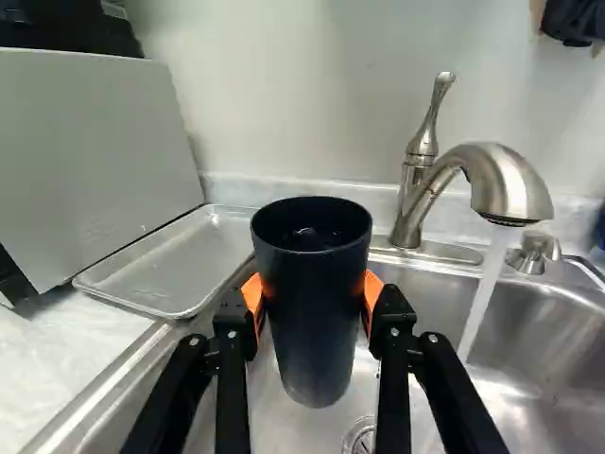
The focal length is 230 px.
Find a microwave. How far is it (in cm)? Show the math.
Position in the image: (95, 160)
Opposite edges: (102, 55), (102, 257)
Size in pixels = 257 - 55 = 202 px
Physical size: about 31.3 cm
Distance = focal length * physical size / size in pixels = 230 * 31.3 / 202 = 35.6 cm
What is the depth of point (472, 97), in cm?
37.4
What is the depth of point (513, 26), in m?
0.317
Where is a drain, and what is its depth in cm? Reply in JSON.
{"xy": [358, 436], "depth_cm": 35.8}
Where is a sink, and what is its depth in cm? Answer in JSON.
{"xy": [429, 293], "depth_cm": 39.2}
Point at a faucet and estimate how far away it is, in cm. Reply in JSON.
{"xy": [509, 188], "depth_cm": 16.5}
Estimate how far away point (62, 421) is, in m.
0.196
